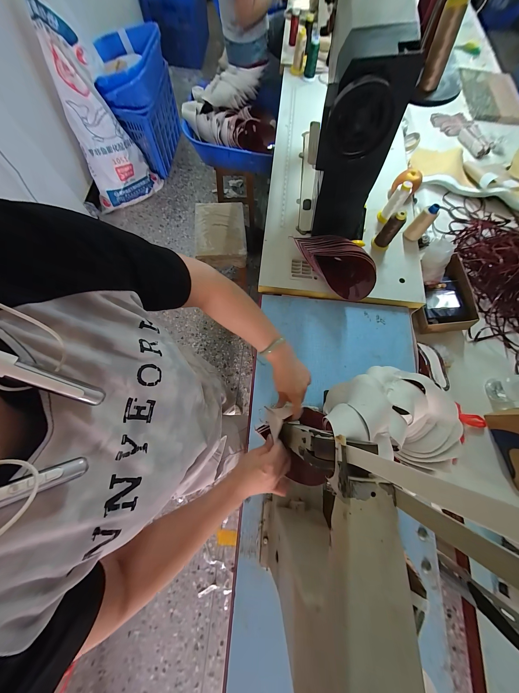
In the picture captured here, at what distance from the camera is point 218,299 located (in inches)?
16.17

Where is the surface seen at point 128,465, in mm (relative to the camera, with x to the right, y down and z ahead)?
(-127, 115, 212)

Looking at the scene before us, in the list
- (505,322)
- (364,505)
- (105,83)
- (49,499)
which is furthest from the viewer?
(105,83)

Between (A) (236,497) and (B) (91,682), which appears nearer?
(A) (236,497)

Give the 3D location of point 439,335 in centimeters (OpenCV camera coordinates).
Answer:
(65.0, -4.0, 79.4)

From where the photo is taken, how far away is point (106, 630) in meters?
0.26

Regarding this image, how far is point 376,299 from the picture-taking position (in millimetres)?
719

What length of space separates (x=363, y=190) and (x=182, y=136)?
2.13m

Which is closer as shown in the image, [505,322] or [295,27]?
[505,322]

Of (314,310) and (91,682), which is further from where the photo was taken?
(91,682)

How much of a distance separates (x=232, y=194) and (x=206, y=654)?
2823 millimetres

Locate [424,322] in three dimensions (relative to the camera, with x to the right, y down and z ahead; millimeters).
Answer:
(579, -83, 772)

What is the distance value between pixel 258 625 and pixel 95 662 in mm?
1218

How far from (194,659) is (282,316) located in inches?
64.59

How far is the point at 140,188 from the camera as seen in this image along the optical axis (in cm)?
164.9

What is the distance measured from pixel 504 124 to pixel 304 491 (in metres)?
2.11

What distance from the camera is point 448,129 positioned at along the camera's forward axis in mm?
1140

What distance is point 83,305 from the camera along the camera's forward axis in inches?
7.62

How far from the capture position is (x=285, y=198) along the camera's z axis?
0.82 m

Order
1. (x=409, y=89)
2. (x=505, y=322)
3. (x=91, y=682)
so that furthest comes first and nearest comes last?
1. (x=91, y=682)
2. (x=505, y=322)
3. (x=409, y=89)

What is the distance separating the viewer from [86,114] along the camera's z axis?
1330mm

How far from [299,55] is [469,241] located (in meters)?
1.14

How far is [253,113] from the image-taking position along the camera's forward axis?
1219 mm
